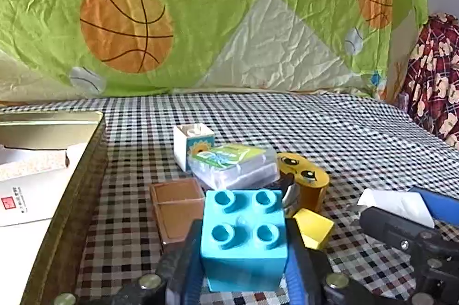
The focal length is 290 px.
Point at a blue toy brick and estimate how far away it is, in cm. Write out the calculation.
Position in the image: (242, 241)
Endpoints: (201, 240), (286, 240)
Span in the image = 286 - 201 = 85 px
True span ≈ 3.1 cm
Distance from the camera = focal length × true span / span in the image = 290 × 3.1 / 85 = 10.6 cm
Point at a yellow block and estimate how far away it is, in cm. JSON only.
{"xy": [315, 228], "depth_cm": 19.3}
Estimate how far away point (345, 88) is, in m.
0.635
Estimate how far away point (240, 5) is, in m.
0.450
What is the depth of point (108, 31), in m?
0.376
